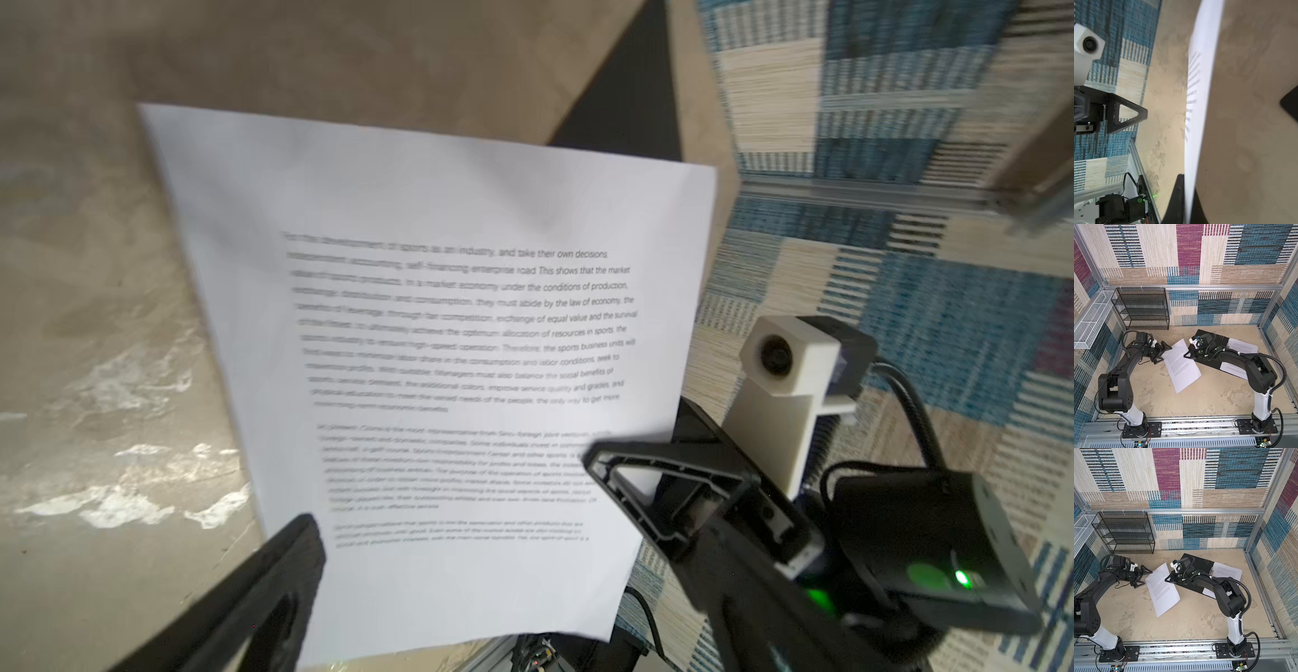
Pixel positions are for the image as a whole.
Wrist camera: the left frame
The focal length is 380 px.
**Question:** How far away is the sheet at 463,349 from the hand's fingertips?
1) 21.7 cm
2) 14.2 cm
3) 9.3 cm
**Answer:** 3

